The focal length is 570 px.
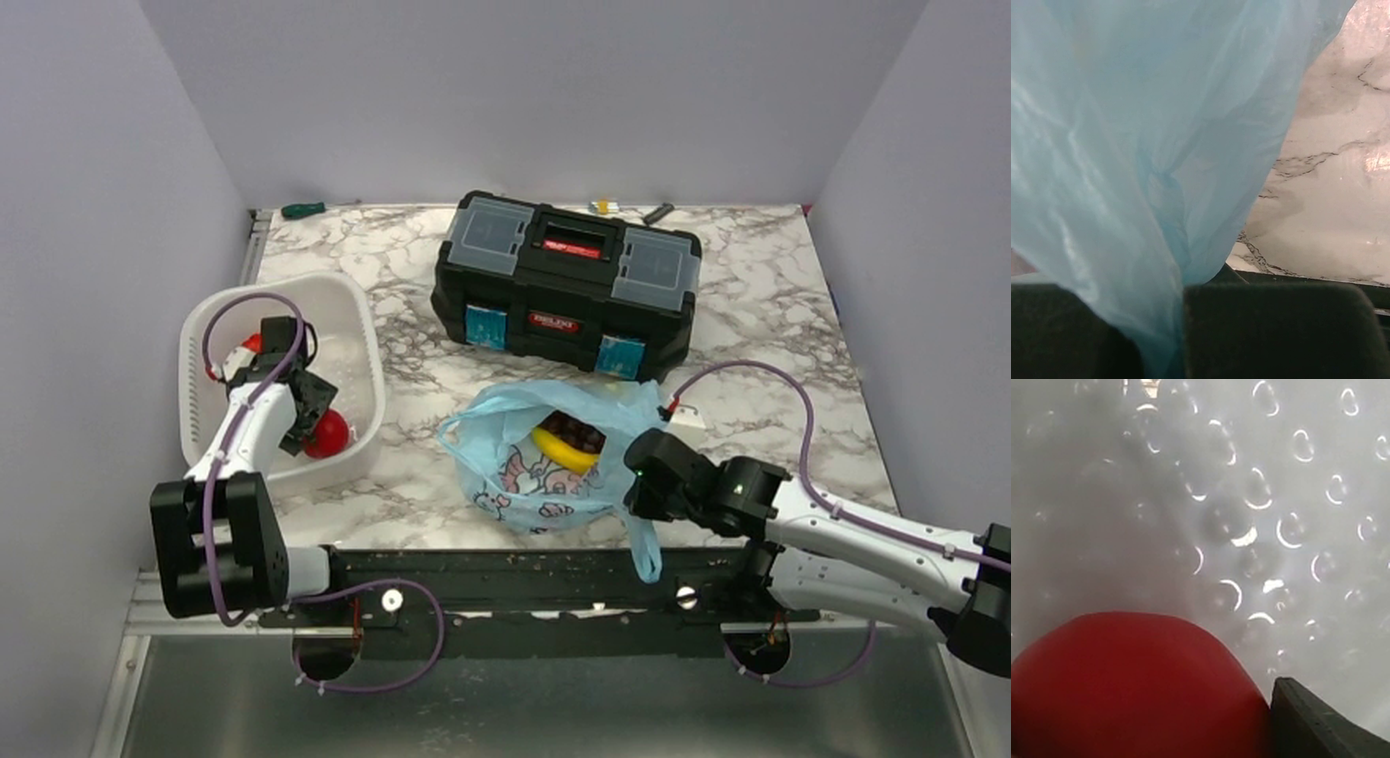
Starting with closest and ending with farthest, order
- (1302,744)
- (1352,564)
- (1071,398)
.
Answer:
(1302,744) → (1071,398) → (1352,564)

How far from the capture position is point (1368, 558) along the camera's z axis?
7.43 inches

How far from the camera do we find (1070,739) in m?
0.118

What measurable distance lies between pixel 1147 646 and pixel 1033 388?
0.254 feet

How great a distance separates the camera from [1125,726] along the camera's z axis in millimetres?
118

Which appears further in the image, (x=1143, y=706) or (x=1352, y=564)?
(x=1352, y=564)

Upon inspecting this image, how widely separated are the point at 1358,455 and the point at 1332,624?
0.055 metres

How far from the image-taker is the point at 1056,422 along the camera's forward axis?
15.8 centimetres

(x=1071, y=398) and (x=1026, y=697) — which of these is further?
(x=1071, y=398)

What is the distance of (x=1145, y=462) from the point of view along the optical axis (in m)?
0.166

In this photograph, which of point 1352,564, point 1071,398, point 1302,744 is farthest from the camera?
point 1352,564

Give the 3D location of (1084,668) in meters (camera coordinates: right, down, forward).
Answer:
(-0.026, 0.022, 0.125)

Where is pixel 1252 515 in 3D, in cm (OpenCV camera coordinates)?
(1.5, -1.6, 17.7)

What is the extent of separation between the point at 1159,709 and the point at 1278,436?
9.0 centimetres

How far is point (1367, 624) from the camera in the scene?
7.74 inches

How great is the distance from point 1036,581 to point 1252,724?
0.080 metres

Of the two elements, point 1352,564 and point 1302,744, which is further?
point 1352,564

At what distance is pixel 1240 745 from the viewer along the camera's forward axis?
0.420ft

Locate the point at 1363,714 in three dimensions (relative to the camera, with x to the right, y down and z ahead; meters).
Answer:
(0.059, 0.054, 0.208)

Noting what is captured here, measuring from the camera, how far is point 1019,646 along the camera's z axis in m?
0.177

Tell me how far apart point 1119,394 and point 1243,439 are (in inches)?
1.47

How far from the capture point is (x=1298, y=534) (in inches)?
7.14
